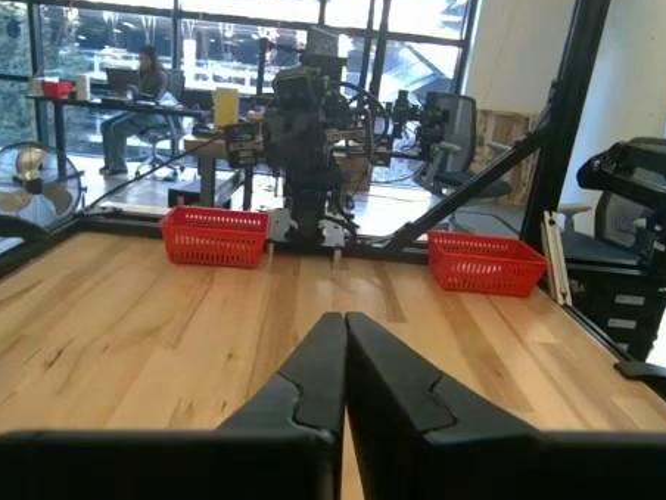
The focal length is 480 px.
the point at [640, 404] depth estimate - 0.47 meters
farther of the point at [489, 114] and the point at [581, 455] - the point at [489, 114]
distance from the point at [165, 31] to the point at [640, 404] - 4.20 meters
Distance (the point at [581, 455], the point at [43, 182]) - 3.46 meters
closer one (the point at [171, 5], the point at [43, 182]) - the point at [43, 182]
the point at [165, 31] depth (from camera) - 3.81 meters
